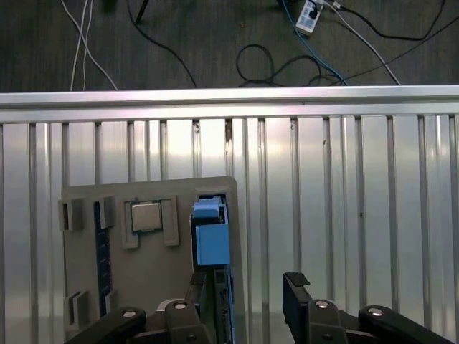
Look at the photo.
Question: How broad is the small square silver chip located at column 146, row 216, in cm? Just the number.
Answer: 3.2

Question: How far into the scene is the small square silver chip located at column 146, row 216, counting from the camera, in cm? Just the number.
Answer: 32.7

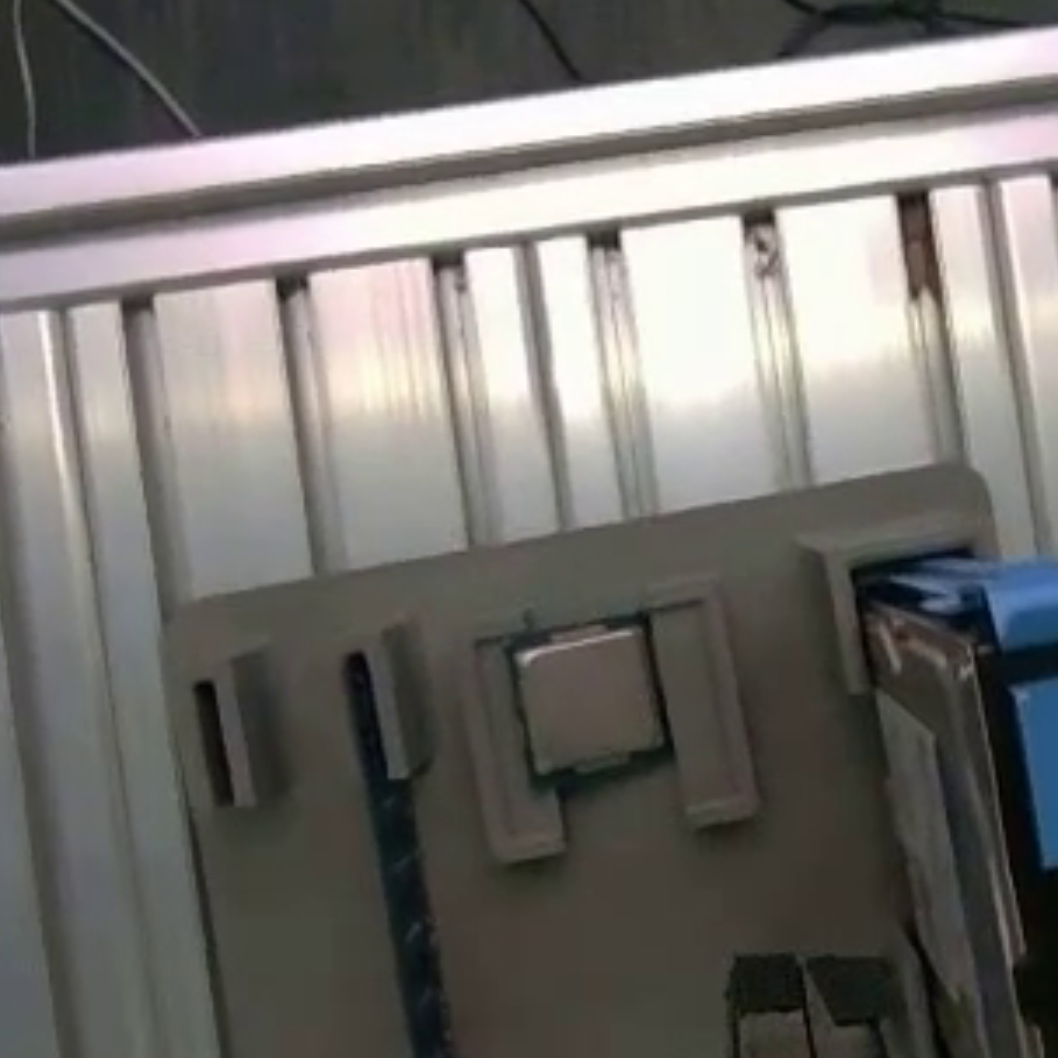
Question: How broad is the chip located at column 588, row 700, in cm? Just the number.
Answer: 3.3

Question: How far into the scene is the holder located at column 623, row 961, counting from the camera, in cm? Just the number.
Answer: 34.1

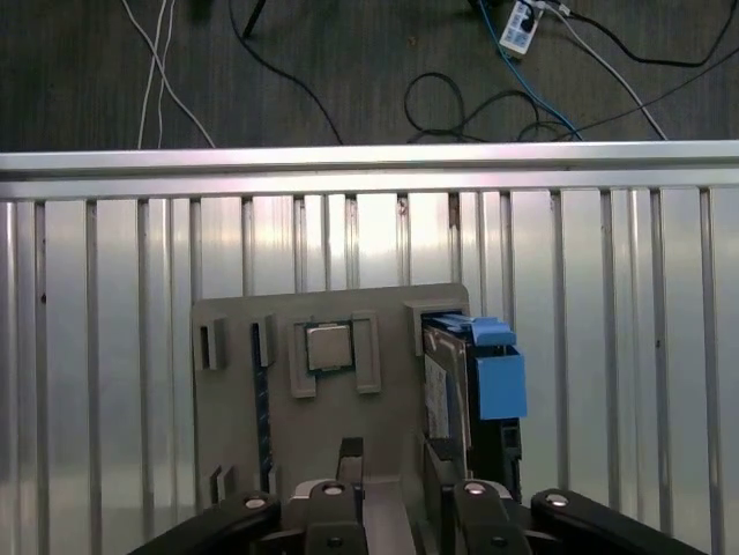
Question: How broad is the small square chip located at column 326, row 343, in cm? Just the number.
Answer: 3.3

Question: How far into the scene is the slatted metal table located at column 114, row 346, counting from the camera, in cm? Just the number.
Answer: 34.9

